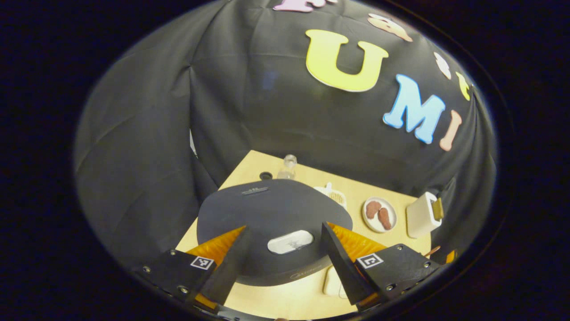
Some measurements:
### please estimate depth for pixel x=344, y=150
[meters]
0.666

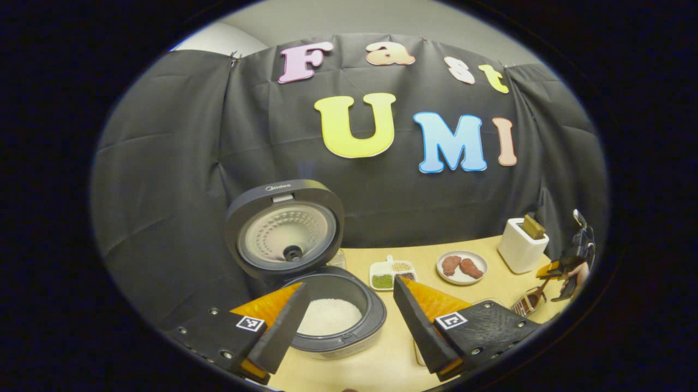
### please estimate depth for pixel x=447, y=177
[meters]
0.722

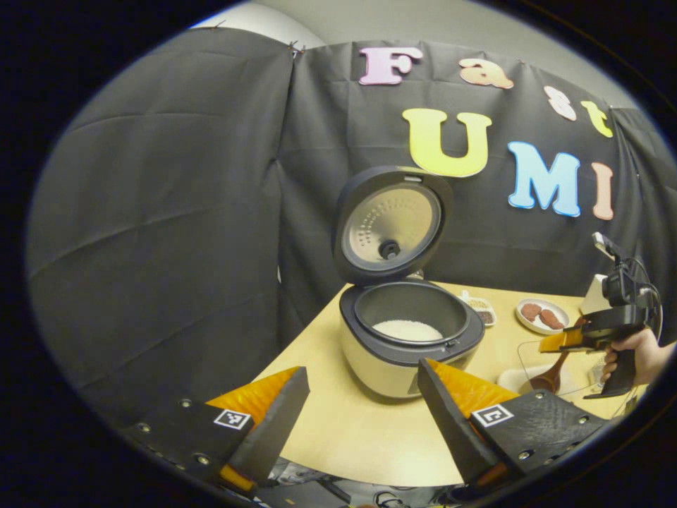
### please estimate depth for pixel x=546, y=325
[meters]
0.465

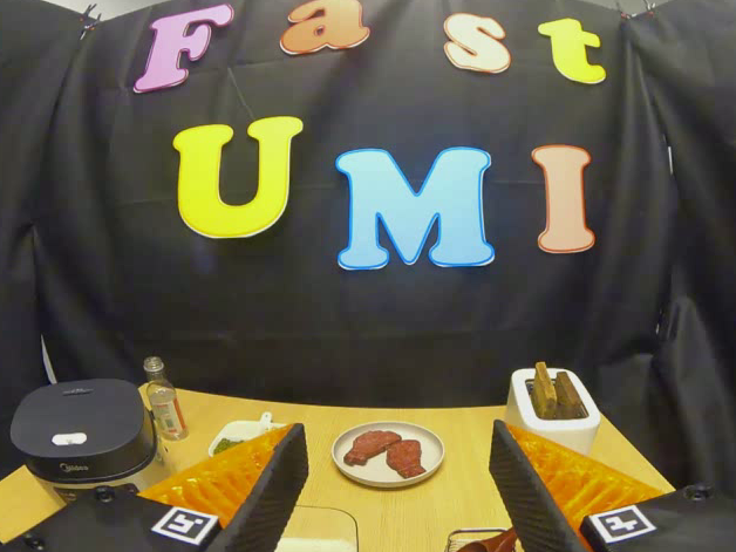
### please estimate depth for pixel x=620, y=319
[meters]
0.856

